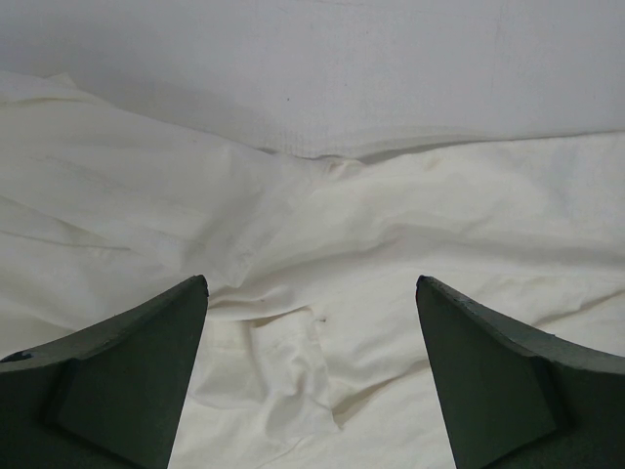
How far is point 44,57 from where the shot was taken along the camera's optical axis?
19.1 cm

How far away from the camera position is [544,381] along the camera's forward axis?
67 millimetres

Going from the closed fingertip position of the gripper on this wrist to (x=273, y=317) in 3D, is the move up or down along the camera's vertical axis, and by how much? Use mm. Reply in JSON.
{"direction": "down", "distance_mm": 32}

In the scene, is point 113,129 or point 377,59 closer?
point 113,129

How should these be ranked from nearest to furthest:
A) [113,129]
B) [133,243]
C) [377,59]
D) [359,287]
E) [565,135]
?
[113,129] < [133,243] < [377,59] < [359,287] < [565,135]

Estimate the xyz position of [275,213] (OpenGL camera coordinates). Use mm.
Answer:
(-22, 16, -220)

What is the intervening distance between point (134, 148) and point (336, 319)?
17.0 centimetres

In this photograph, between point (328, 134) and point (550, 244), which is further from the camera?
point (550, 244)

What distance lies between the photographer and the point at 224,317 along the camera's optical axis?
0.237 metres

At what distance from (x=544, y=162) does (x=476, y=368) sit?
0.272m

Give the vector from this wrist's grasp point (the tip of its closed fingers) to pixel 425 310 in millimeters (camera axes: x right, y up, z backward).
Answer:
(42, -8, 10)

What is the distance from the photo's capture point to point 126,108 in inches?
8.17

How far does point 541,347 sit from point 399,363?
235mm

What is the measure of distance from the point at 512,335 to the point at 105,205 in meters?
0.198

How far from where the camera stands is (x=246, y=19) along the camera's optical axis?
0.713 feet

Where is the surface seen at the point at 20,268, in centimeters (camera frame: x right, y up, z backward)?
(-15.5, -1.4, -19.9)

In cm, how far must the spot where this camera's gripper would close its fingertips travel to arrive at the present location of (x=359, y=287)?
13.1

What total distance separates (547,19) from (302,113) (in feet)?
0.665

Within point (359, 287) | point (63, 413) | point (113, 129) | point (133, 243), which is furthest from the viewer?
point (359, 287)

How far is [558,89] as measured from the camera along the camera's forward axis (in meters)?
0.296

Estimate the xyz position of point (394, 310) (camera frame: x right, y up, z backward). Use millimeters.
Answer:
(60, -52, -288)

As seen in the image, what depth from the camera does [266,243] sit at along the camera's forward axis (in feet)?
0.718

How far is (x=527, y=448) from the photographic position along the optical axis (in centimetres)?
7.3

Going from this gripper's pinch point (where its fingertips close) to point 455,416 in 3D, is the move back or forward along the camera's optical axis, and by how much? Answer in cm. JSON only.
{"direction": "back", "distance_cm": 4.0}

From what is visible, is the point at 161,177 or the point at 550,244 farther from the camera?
the point at 550,244

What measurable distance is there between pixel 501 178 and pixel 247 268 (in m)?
0.209

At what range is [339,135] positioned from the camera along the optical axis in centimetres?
24.9
